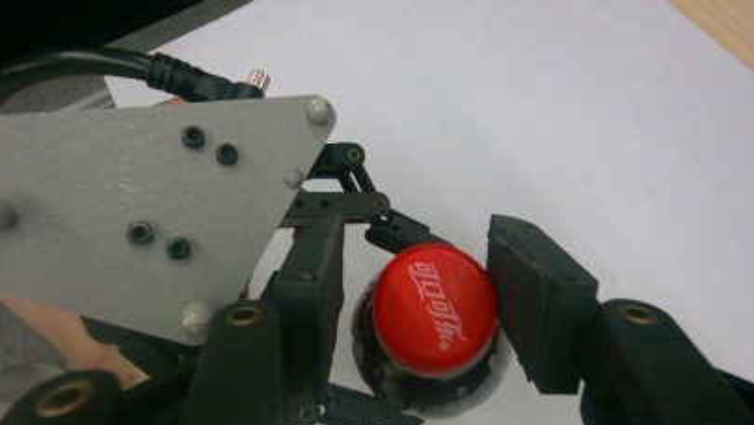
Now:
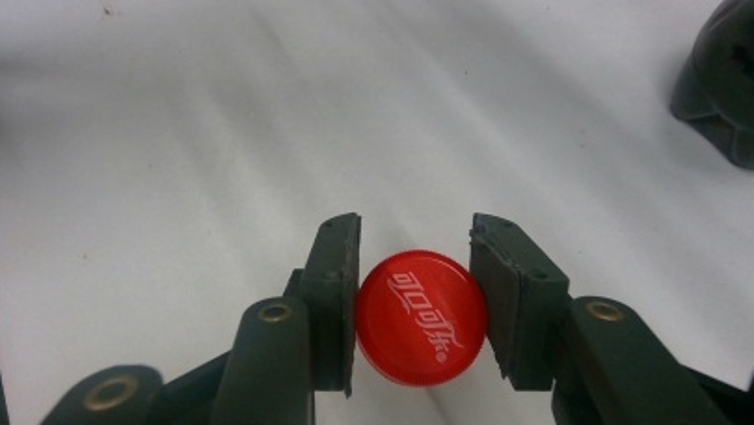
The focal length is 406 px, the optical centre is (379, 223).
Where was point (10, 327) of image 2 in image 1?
hidden
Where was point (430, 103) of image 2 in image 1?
hidden
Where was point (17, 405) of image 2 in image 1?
hidden
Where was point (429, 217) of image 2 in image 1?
hidden
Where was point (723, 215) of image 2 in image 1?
hidden
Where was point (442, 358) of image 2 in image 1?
moved
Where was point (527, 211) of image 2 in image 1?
hidden
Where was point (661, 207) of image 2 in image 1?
hidden
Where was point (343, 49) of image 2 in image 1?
hidden
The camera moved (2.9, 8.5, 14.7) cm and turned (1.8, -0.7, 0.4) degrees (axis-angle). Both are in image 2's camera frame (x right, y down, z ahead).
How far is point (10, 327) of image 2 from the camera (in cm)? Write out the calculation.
Same point in image 1: hidden, so can't triangulate
Depth ≈ 14.5 cm
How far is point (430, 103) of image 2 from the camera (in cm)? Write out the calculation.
Same point in image 1: hidden, so can't triangulate
Depth ≈ 16.1 cm
